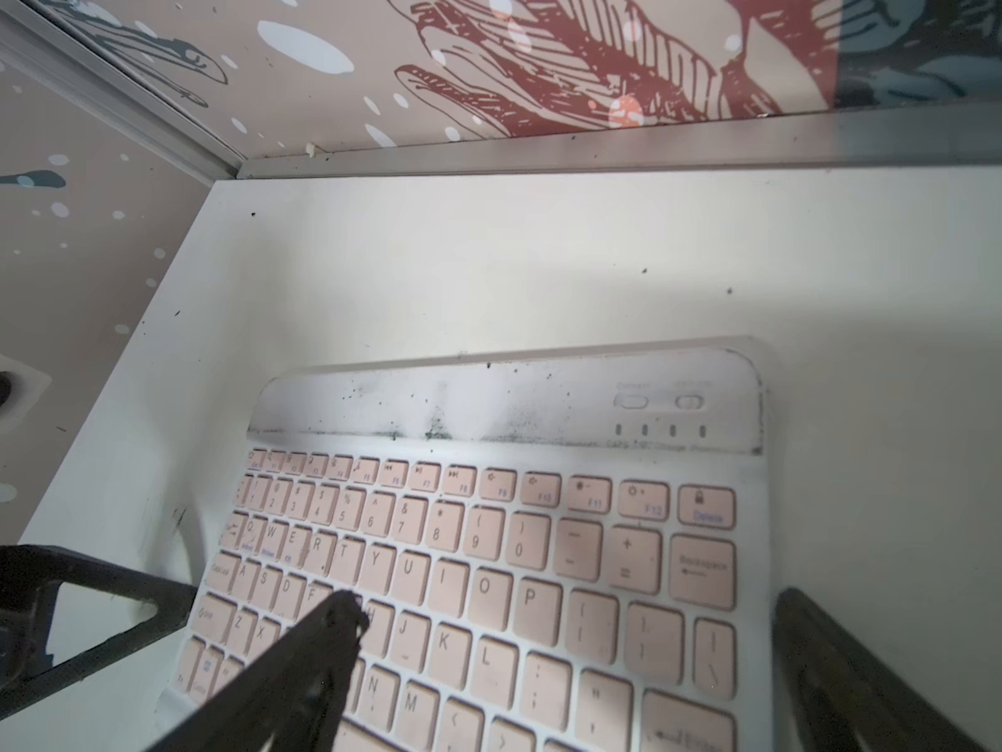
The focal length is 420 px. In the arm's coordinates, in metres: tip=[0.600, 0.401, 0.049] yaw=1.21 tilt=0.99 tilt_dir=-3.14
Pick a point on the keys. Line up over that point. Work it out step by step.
Keys: pixel (450, 655)
Spot straight below the gripper: (601, 608)
Error right in the image ≈ -0.049 m
Error up in the image ≈ -0.012 m
Image right, in the arm's axes = (cos(yaw), sin(yaw)) = (cos(1.21), sin(1.21)) = (0.353, 0.936)
Image up, in the arm's axes = (-sin(yaw), cos(yaw)) = (-0.936, 0.353)
Move = error right * image right + error up * image up = -0.049 * (0.353, 0.936) + (-0.012) * (-0.936, 0.353) = (-0.006, -0.050) m
Goal = tip + move = (0.600, 0.401) + (-0.006, -0.050) = (0.594, 0.351) m
Distance to move = sqrt((-0.006)^2 + (-0.050)^2) = 0.050 m
Lined up before the move (within 0.02 m)? 0.050 >= 0.02, so no
